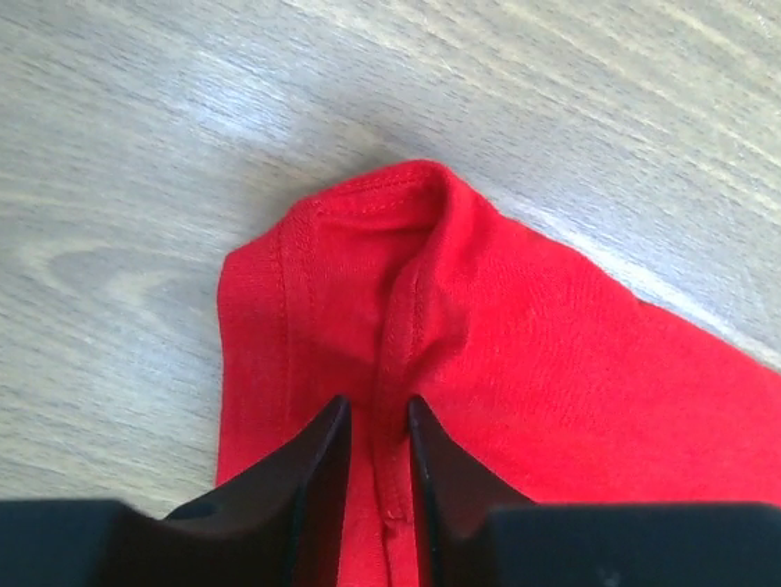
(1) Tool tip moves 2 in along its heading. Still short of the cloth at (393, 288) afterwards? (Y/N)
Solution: N.
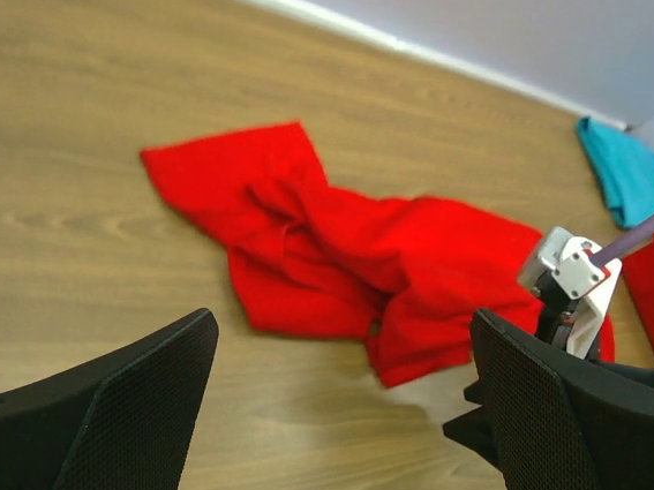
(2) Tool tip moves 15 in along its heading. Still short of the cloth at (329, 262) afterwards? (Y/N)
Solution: N.
